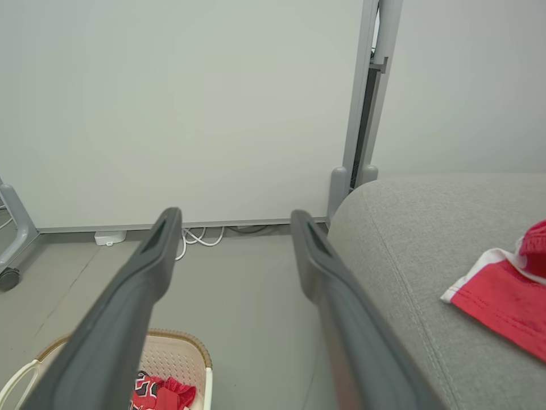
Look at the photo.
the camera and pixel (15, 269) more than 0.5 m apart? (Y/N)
Y
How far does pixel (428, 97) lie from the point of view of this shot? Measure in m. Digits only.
0.666
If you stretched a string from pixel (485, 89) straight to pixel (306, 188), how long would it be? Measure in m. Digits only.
0.458
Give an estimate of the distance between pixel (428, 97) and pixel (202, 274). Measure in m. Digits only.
0.707
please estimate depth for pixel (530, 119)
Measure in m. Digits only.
0.699
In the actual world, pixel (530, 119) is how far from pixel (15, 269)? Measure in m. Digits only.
1.398
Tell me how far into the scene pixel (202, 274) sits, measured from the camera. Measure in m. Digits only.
0.752
